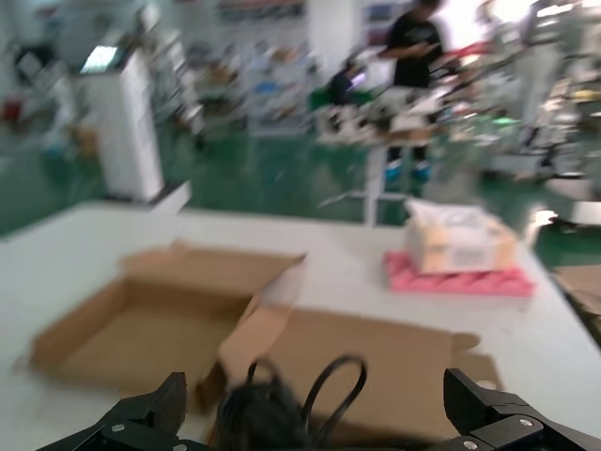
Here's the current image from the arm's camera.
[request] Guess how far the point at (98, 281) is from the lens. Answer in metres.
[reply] Looks like 0.69 m.
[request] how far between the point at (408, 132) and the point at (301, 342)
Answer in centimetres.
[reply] I get 157 cm.
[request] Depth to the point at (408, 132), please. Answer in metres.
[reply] Depth: 1.83 m.
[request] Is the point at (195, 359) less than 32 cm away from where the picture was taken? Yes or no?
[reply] no
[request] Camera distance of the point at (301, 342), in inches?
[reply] Its depth is about 19 in.
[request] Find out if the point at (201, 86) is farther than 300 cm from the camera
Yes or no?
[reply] yes
